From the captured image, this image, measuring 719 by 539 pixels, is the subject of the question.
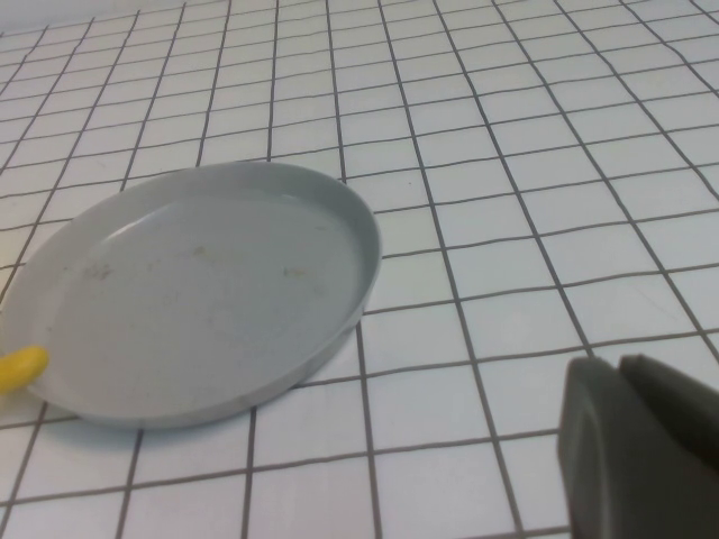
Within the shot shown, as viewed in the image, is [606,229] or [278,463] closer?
[278,463]

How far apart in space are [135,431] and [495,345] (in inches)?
6.40

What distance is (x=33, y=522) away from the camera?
26.8cm

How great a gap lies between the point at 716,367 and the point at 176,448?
22.5 centimetres

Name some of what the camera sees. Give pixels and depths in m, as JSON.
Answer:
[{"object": "grey plate", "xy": [192, 292], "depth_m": 0.360}]

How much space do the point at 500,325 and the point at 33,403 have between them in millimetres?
219

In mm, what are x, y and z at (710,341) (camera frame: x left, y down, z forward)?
(-151, 25, 294)

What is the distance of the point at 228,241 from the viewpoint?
0.391 metres

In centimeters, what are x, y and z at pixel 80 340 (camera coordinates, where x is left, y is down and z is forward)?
(13.8, 2.8, 34.1)

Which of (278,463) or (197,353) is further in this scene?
(197,353)

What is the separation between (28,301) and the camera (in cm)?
35.4

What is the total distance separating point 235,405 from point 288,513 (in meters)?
0.053

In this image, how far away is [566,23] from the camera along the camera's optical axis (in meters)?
0.574

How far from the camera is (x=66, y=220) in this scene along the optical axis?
17.03 inches

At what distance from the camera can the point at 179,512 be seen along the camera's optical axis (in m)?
0.262

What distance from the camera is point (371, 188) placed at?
42.0cm

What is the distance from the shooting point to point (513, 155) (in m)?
0.427

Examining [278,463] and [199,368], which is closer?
[278,463]
